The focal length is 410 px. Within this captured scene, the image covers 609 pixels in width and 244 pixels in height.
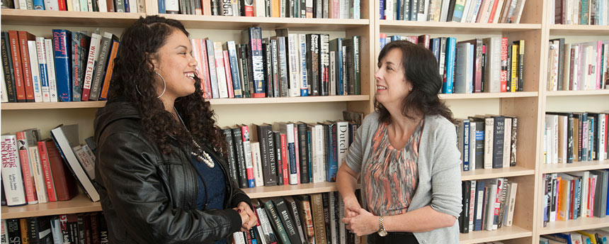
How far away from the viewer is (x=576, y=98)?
2379mm

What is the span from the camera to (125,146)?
3.69 feet

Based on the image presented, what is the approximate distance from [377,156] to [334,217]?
0.48 meters

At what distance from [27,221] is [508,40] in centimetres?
241

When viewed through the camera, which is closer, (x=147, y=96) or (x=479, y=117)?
(x=147, y=96)

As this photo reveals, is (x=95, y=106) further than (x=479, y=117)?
No

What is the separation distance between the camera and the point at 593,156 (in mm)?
2217

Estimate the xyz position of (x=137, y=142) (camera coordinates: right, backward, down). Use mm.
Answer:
(-469, -1153, 59)

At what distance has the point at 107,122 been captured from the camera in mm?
1187

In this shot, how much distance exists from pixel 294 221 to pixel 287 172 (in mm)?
223

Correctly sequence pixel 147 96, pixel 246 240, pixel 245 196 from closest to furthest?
pixel 147 96
pixel 245 196
pixel 246 240

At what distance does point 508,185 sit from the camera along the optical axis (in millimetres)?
2123

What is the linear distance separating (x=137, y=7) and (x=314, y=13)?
0.74 m

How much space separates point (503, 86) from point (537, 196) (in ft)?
1.93

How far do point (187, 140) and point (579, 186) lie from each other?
2087 mm

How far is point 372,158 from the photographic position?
161cm

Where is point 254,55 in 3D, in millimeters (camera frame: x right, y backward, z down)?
(-212, -1739, -281)

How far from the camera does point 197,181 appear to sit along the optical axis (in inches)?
50.3

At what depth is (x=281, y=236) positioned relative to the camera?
1822 millimetres

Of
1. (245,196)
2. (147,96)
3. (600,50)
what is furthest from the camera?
(600,50)

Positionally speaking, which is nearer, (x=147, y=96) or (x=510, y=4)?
(x=147, y=96)

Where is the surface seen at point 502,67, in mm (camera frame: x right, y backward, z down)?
(978, -2023, -268)

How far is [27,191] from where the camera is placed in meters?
1.61
